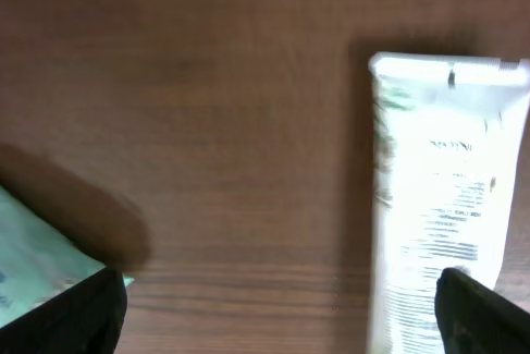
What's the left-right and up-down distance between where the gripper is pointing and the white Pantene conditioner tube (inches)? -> The in-plane displacement between the gripper axis and the white Pantene conditioner tube amounts to 3.4in to the right and 1.0in up.
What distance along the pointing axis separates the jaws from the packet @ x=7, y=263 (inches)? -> The gripper's remaining advance to be level with the packet @ x=7, y=263 is 2.9in.
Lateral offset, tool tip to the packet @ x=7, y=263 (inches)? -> The lateral shift required before the jaws line up with the packet @ x=7, y=263 is 5.7in to the left.
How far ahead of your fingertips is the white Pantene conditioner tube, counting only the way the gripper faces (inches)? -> In the pointing direction, the distance still to close between the jaws and the white Pantene conditioner tube is 3.9in.
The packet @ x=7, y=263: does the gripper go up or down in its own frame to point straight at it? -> To aim directly at the packet @ x=7, y=263, the end effector must shift, in its own frame, down.
